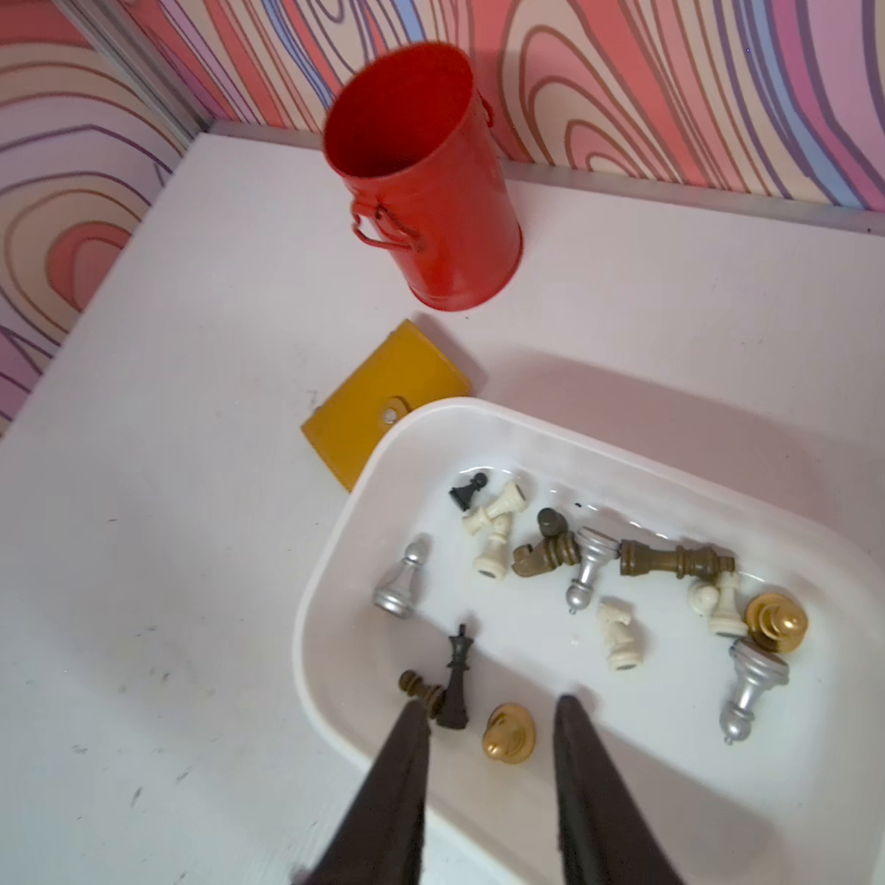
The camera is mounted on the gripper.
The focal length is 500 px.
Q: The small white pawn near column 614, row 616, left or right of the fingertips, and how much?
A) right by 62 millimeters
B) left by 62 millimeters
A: A) right by 62 millimeters
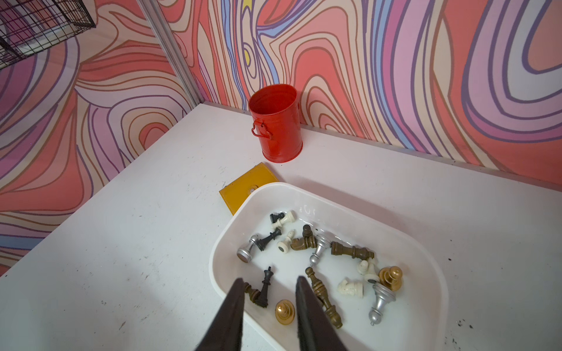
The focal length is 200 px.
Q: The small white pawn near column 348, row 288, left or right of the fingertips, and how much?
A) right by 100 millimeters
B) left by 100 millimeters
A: A) right by 100 millimeters
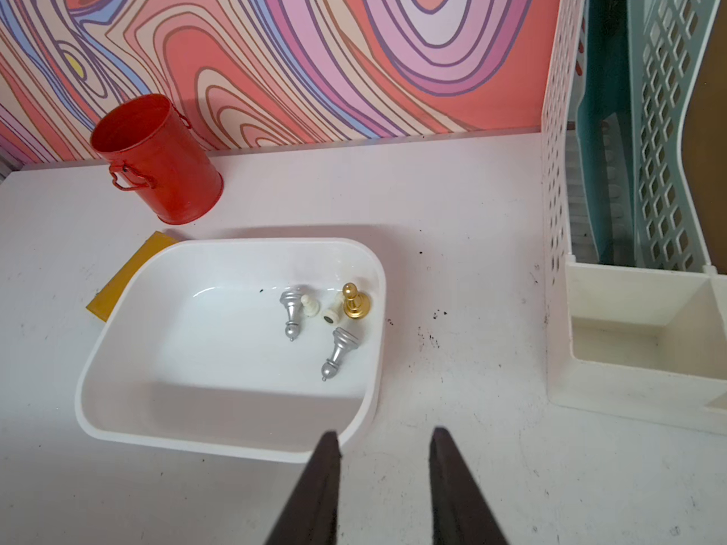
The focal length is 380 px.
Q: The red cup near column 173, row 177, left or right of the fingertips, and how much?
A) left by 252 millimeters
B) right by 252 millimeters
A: A) left by 252 millimeters
